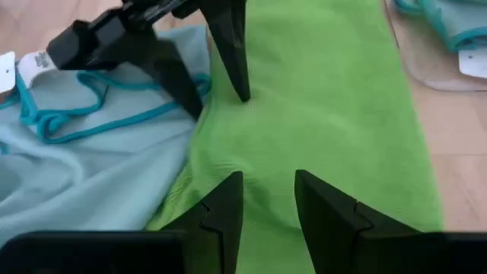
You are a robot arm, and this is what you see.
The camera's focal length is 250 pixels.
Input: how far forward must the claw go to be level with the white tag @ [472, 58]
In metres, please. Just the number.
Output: 0.093
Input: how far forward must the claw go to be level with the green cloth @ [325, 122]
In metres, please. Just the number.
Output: 0.065
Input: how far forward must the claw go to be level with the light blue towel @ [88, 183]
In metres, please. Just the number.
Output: 0.039
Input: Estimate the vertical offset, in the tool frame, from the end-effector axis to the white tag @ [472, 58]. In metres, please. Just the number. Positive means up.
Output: 0.048
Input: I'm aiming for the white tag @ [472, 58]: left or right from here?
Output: right
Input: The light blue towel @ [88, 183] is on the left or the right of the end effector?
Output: left
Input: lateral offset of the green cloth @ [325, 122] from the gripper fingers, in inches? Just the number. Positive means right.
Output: 1.7
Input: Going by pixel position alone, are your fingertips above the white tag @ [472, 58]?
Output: no
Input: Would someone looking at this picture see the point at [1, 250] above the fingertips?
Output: no
